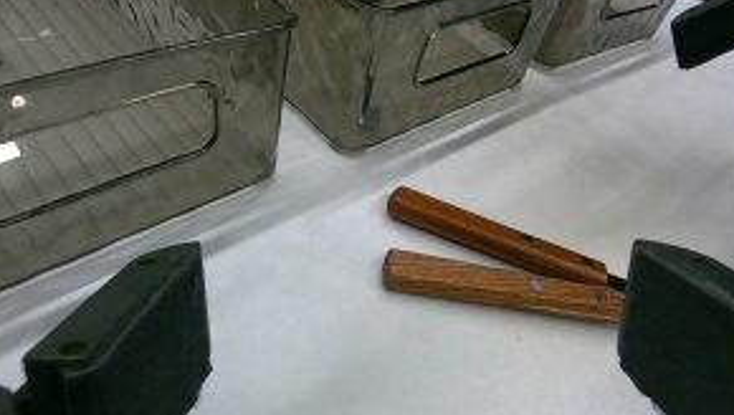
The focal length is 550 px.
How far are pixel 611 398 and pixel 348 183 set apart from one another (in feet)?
0.466

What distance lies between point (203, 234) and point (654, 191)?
0.784 ft

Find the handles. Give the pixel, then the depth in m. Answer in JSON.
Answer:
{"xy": [492, 287], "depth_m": 0.215}

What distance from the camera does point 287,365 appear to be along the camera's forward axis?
7.42 inches

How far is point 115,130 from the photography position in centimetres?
25.0

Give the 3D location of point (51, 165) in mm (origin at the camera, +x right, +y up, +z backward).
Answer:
(-130, 17, -228)

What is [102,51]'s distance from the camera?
288 millimetres

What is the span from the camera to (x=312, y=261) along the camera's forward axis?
0.222 meters

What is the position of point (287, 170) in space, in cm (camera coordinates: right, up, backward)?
(-3.7, 1.7, -25.6)

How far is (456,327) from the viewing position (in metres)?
0.213

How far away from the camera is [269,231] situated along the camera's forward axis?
0.750 ft

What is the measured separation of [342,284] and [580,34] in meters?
0.249

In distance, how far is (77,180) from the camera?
0.739 feet

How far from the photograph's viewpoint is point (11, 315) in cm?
18.2

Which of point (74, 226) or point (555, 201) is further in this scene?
point (555, 201)

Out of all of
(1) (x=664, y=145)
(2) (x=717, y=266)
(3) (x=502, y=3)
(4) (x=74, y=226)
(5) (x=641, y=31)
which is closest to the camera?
(2) (x=717, y=266)

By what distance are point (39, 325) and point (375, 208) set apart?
13.8 centimetres

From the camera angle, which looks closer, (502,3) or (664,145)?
(502,3)
